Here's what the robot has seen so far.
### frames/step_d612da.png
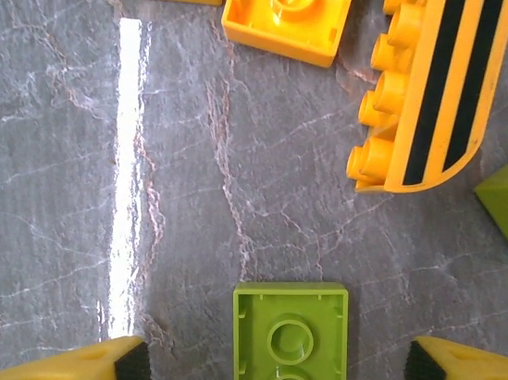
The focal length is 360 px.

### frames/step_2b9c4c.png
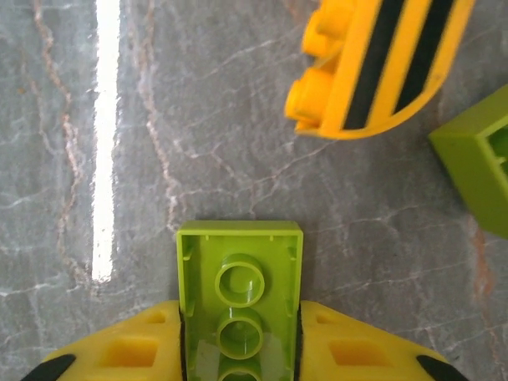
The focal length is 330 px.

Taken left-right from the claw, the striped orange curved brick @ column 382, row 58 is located 24 mm to the right.
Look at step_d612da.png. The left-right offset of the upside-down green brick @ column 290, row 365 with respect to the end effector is 4 mm to the right.
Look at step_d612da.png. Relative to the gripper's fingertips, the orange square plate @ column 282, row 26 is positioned 1 mm to the right, 77 mm up and 44 mm forward.
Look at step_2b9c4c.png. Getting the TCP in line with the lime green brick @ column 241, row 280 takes 1 mm to the left and 14 mm up.
